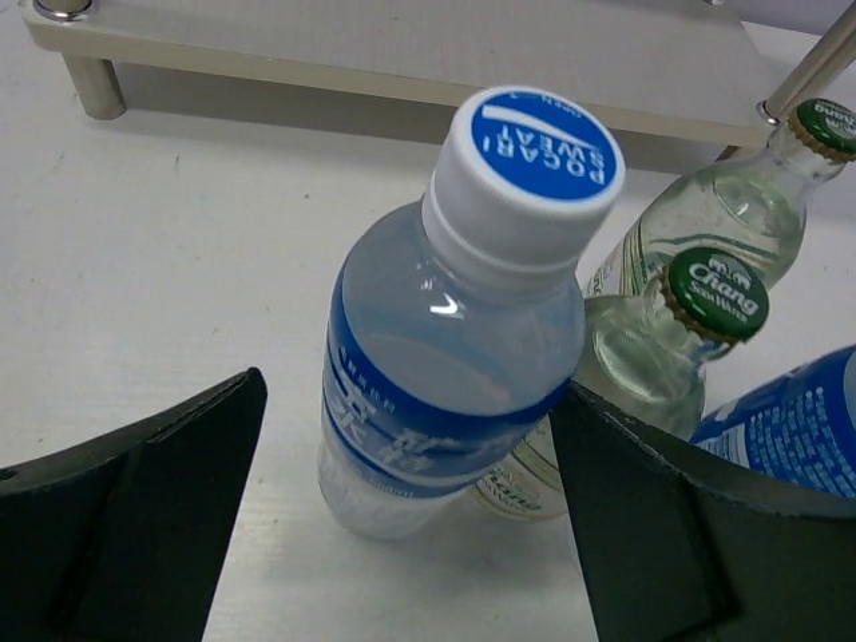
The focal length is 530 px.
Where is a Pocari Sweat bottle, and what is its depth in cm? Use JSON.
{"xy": [456, 327], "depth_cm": 10.1}
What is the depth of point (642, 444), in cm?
9.4
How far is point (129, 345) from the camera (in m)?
0.26
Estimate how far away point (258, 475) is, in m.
0.24
